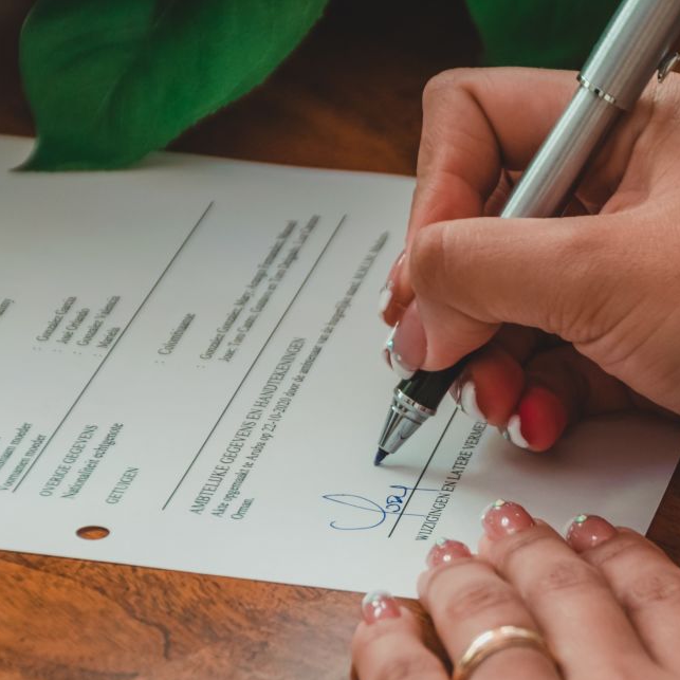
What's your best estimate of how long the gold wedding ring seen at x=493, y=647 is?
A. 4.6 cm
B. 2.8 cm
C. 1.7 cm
C
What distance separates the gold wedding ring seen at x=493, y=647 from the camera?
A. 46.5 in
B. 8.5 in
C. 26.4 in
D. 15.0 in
D
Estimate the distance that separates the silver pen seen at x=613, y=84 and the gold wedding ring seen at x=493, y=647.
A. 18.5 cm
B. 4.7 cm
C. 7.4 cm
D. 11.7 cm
D
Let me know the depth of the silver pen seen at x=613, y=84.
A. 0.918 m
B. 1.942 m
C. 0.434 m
C
